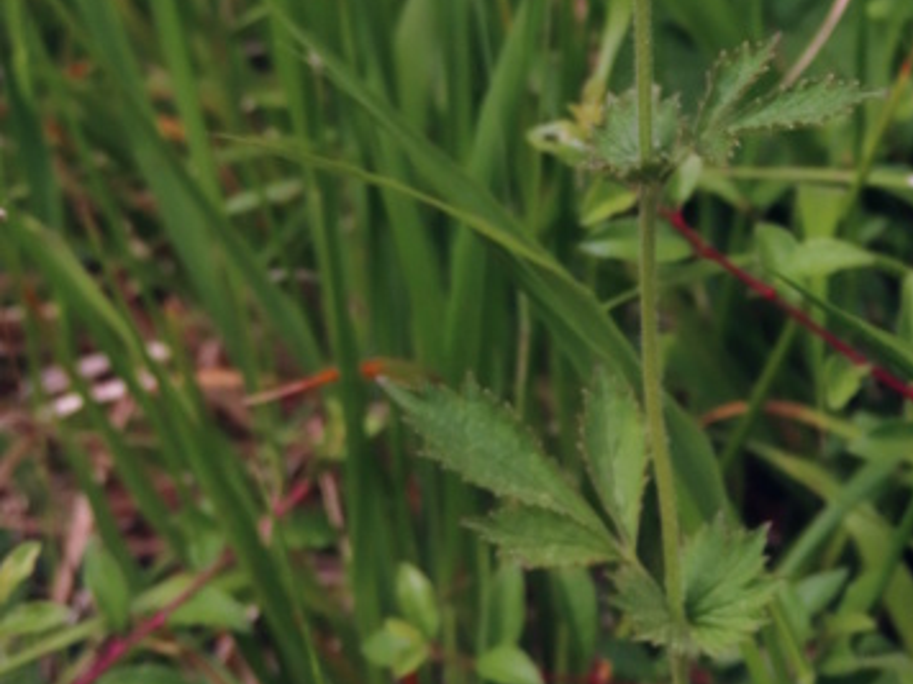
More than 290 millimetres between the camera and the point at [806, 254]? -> Yes
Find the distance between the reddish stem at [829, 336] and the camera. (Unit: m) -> 0.395 metres or so.
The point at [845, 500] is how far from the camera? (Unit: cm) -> Somewhere near 39.8 centimetres.
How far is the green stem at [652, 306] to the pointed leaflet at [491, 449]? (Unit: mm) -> Around 37 millimetres.
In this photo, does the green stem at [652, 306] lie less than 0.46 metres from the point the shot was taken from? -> Yes
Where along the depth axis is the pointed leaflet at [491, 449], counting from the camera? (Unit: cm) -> I'd estimate 35.6 centimetres.
